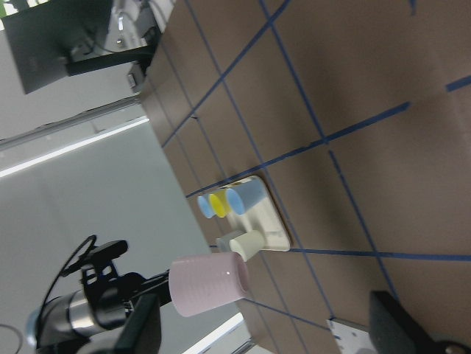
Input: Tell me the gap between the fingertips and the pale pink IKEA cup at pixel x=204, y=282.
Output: about 26.3 centimeters
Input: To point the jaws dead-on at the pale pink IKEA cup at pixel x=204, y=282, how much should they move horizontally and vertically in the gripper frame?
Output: 5.1 centimeters to the left, 9.5 centimeters down
